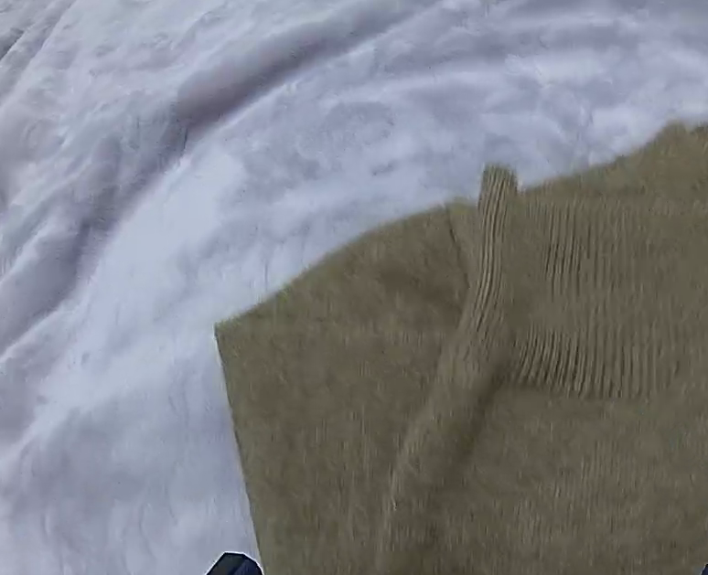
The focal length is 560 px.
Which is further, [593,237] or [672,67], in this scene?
[672,67]

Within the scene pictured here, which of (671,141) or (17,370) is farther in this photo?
(17,370)

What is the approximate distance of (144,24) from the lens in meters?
0.462

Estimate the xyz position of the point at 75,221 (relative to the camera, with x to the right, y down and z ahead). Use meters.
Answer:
(-0.171, -0.046, 0.315)

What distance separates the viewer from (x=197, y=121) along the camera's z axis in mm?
322

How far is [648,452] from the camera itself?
0.147 meters

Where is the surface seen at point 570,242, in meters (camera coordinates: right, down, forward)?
(0.075, -0.017, 0.190)

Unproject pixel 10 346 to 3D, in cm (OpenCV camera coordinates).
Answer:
(-19.7, 2.1, 27.8)

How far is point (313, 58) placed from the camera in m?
0.301

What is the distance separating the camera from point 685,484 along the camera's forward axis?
0.453 feet

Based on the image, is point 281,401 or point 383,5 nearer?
point 281,401

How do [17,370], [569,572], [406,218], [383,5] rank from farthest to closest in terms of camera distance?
[383,5], [17,370], [406,218], [569,572]

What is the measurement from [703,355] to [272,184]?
0.198 meters

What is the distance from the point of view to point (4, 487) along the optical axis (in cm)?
22.8

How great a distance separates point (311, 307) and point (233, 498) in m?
0.072

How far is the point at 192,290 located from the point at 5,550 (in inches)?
6.03

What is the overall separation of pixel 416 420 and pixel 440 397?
1.0cm

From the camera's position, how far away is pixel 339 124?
0.264m

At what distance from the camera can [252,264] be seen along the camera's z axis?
9.50 inches

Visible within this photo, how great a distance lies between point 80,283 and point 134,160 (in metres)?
0.081

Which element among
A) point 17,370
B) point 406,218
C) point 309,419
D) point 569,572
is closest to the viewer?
point 569,572

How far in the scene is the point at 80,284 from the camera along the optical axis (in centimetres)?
29.6

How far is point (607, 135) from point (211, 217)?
0.185 m
